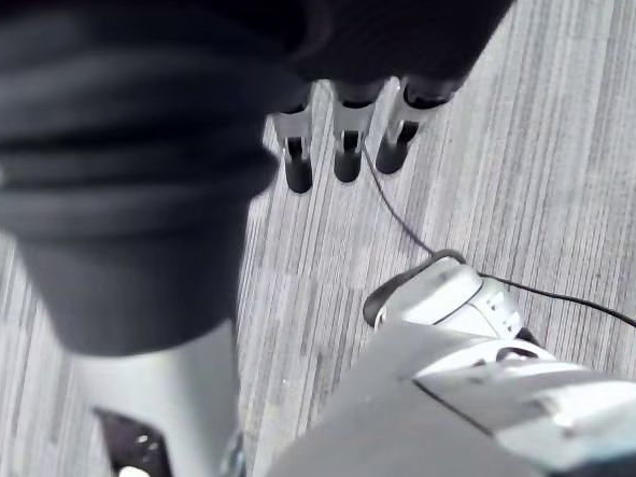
Comparing pixel (245, 410) with pixel (229, 205), the nearer to the camera is pixel (229, 205).
Relative to the camera, pixel (605, 360) sits at a depth of 21 inches.
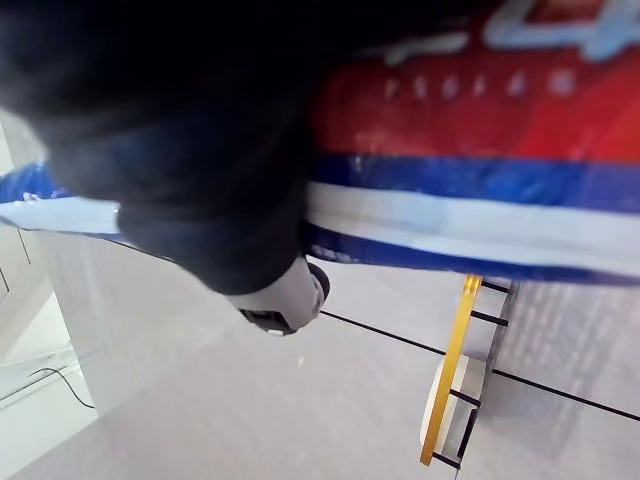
Comparing pixel (441, 225) with pixel (394, 275), the nearer to the camera is pixel (441, 225).
Relative to the camera, pixel (363, 230) sits at a depth of 3 inches.
